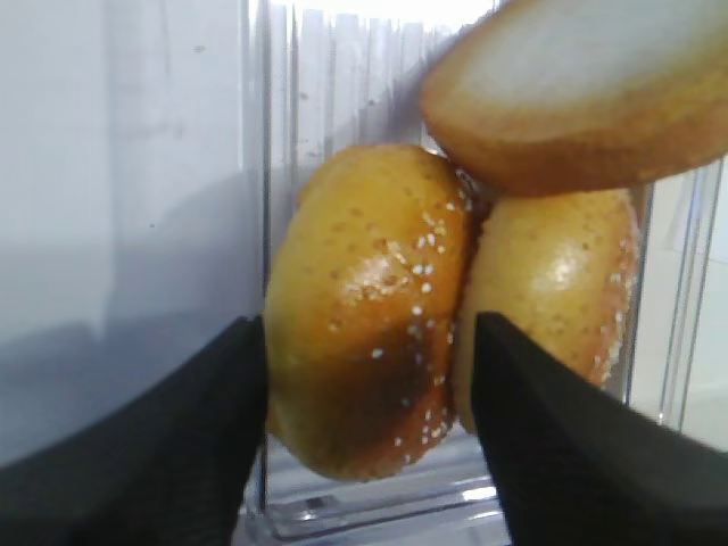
- For this image, determine the depth of pixel (57, 99). Give it in inches. Tell me briefly.
- 6.1 inches or so.
- Looking at this photo, would you say pixel (712, 267) is nearer to the camera than pixel (457, 60)? Write 1 for yes and 0 for no.
- 0
- Need the farther of pixel (646, 171) and pixel (497, 513) from the camera. Answer in a sentence.
- I think pixel (497, 513).
